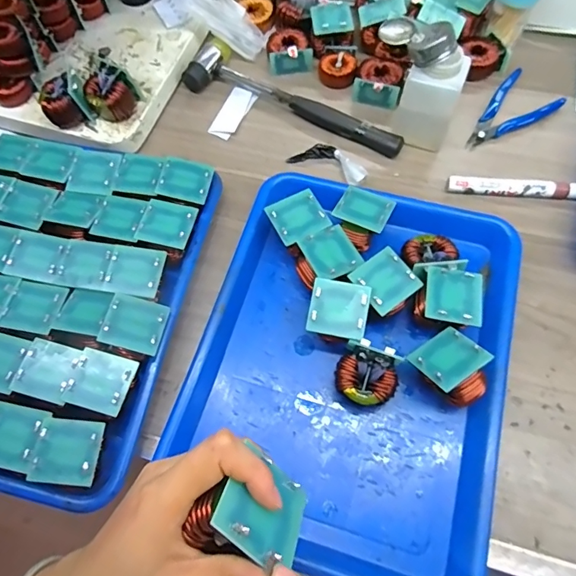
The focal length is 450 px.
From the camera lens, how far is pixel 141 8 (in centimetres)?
57.7

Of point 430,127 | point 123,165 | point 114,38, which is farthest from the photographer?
point 114,38

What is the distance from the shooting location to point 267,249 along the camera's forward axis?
44.4cm

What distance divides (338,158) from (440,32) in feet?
0.475

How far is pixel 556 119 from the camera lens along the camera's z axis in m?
0.520

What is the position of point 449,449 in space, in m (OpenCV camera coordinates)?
(0.130, 0.130, 0.359)

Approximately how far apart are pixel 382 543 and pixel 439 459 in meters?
0.078

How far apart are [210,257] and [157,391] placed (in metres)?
0.141

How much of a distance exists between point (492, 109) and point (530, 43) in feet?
0.425

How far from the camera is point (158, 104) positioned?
0.521m

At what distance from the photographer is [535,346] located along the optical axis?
40.1 cm

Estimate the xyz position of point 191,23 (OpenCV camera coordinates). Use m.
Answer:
(-0.121, -0.329, 0.566)

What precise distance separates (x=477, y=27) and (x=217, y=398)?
21.66 inches

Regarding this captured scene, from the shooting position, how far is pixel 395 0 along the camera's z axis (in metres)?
0.526

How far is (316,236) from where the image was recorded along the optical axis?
1.305 ft

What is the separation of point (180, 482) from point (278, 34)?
1.759 feet

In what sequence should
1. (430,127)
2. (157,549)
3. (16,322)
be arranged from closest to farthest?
(157,549) < (16,322) < (430,127)

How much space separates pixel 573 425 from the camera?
37.1cm

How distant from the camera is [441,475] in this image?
1.148 ft

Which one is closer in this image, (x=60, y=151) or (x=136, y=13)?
(x=60, y=151)

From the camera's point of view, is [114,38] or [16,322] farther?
[114,38]

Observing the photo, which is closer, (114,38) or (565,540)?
(565,540)

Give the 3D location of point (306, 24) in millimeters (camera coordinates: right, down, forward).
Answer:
(22, -315, 547)
